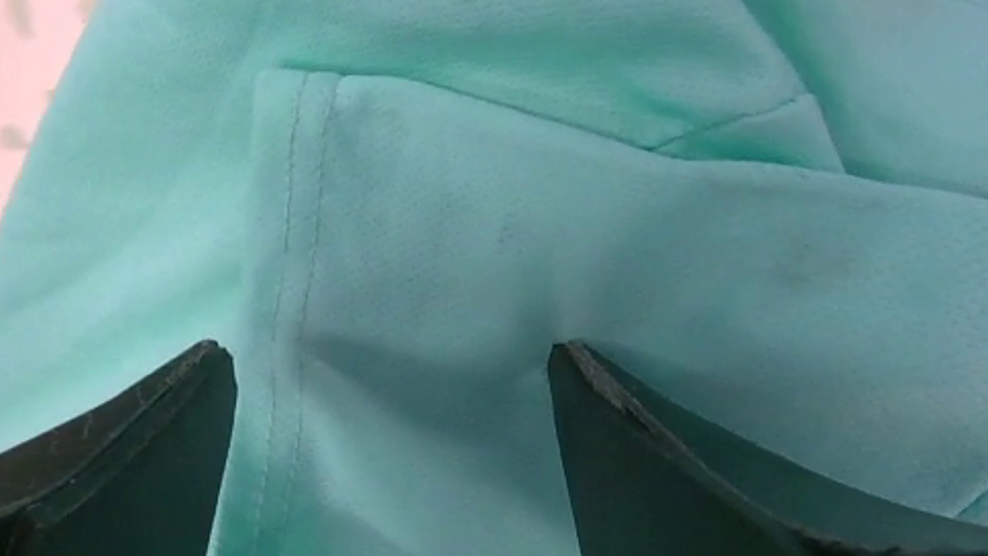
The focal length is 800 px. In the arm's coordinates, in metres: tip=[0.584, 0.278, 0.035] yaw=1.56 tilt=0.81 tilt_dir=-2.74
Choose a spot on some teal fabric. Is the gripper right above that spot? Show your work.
Teal fabric: pixel (424, 106)
Where the gripper would land: (409, 341)
Offset right in the image: about 0.006 m
Offset up in the image: about 0.045 m
Image right, in the arm's axes = (cos(yaw), sin(yaw)) = (cos(1.56), sin(1.56)) = (0.011, 1.000)
Image up, in the arm's axes = (-sin(yaw), cos(yaw)) = (-1.000, 0.011)
Move = offset right * image right + offset up * image up = 0.006 * (0.011, 1.000) + 0.045 * (-1.000, 0.011) = (-0.045, 0.006) m
Target = tip + move = (0.584, 0.278) + (-0.045, 0.006) = (0.539, 0.284) m
Length of the move = sqrt((-0.045)^2 + 0.006^2) = 0.045 m
Lined up (within 0.02 m)? 0.045 >= 0.02, so no
